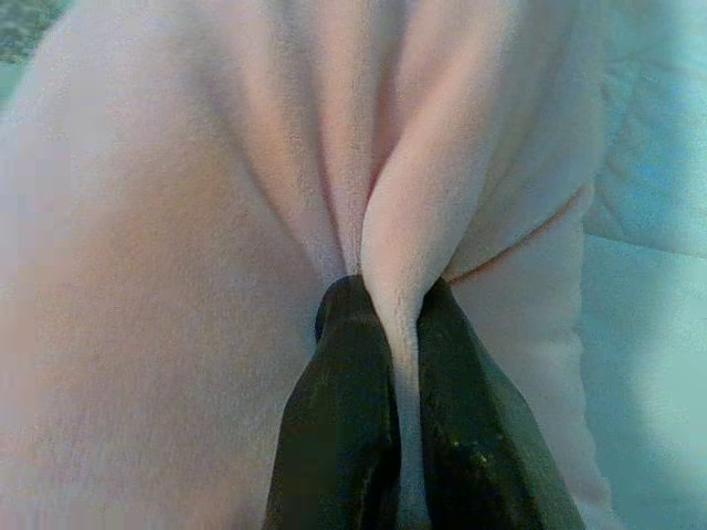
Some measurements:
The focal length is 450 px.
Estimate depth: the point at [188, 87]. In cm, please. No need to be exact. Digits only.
9
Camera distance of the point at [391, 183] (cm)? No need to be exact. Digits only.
8
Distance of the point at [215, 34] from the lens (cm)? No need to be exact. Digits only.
9
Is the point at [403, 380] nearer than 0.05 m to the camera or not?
No.
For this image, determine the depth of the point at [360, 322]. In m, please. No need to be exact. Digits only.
0.07
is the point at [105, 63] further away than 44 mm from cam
Yes.
